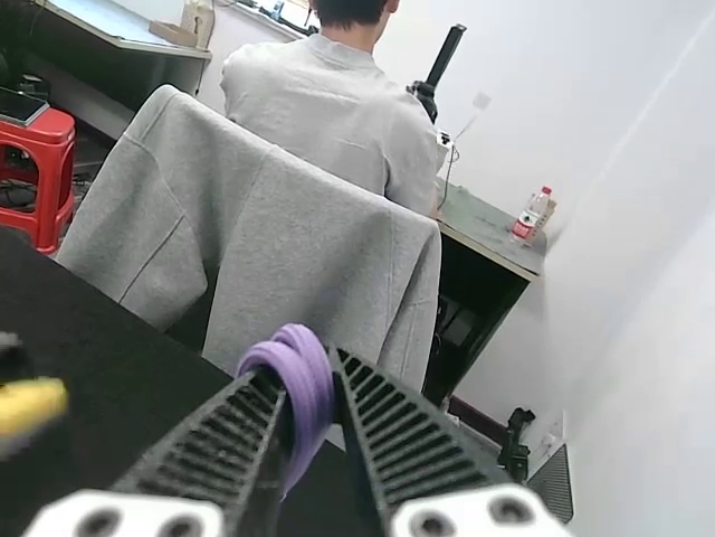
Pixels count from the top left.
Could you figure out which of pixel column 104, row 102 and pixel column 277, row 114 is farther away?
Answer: Probably pixel column 104, row 102.
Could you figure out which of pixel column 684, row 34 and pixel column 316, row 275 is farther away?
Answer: Probably pixel column 684, row 34.
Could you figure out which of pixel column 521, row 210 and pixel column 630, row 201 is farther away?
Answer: Probably pixel column 521, row 210.
